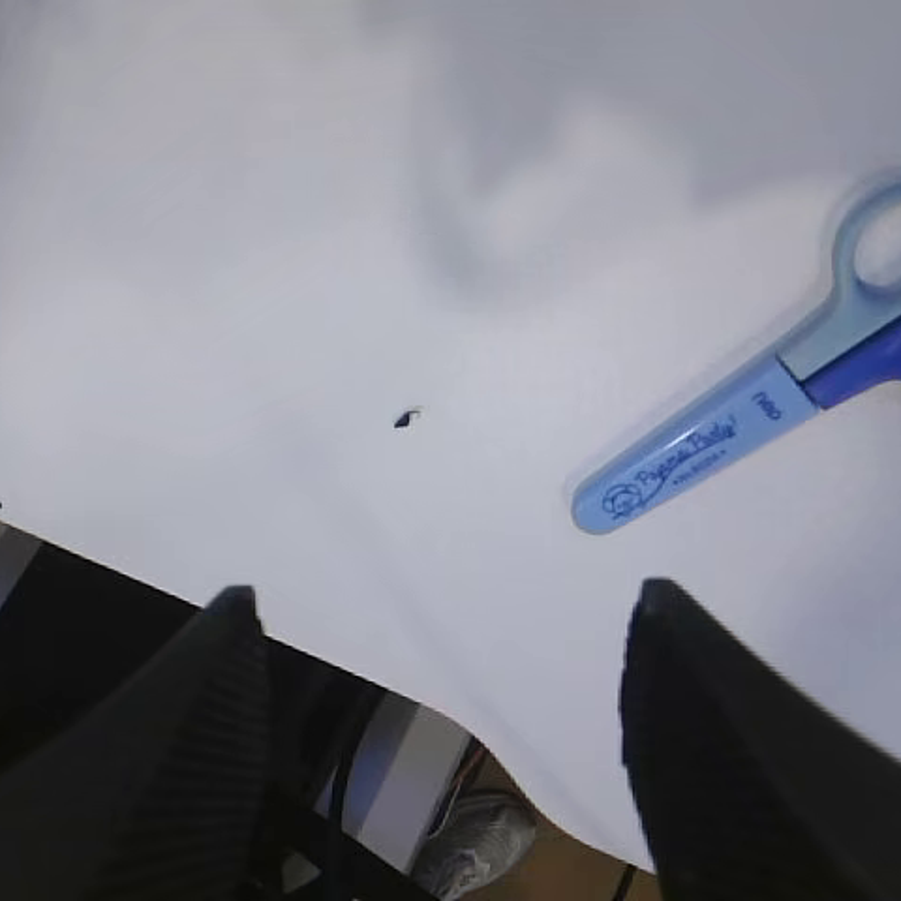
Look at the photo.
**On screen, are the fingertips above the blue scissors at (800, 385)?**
no

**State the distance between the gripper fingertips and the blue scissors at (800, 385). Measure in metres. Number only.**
0.14

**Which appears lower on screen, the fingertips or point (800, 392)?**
the fingertips

